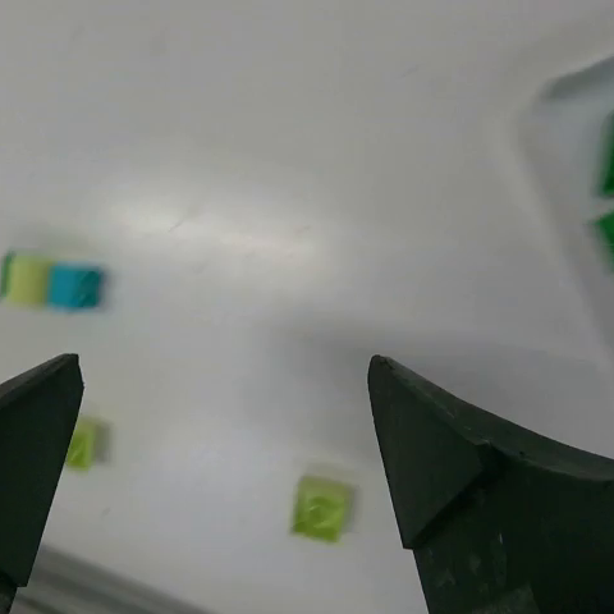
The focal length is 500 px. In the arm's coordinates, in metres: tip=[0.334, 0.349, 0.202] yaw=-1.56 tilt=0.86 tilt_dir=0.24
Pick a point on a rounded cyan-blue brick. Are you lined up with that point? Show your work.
Rounded cyan-blue brick: at (73, 282)
Spot straight below the gripper: (307, 321)
Offset right in the picture: about -0.148 m
Offset up in the picture: about 0.025 m
Picture right, in the arm's axes = (cos(yaw), sin(yaw)) = (cos(-1.56), sin(-1.56)) = (0.011, -1.000)
Picture up, in the arm's axes = (-sin(yaw), cos(yaw)) = (1.000, 0.011)
Move = offset right * picture right + offset up * picture up = -0.148 * (0.011, -1.000) + 0.025 * (1.000, 0.011) = (0.023, 0.148) m
Goal = tip + move = (0.334, 0.349) + (0.023, 0.148) = (0.357, 0.497) m
Length of the move = sqrt(0.023^2 + 0.148^2) = 0.150 m
Lined up (within 0.02 m)? 0.150 >= 0.02, so no
